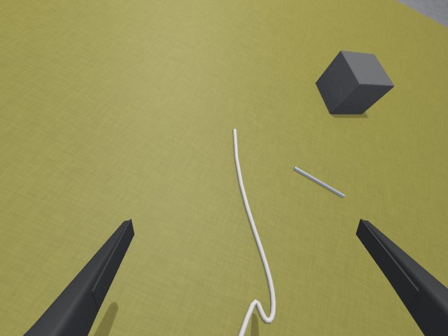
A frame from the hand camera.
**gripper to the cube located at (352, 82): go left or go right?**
Right!

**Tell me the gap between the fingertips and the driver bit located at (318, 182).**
Roughly 19.9 centimetres.

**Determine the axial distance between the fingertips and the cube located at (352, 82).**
That'd be 23.3 centimetres.

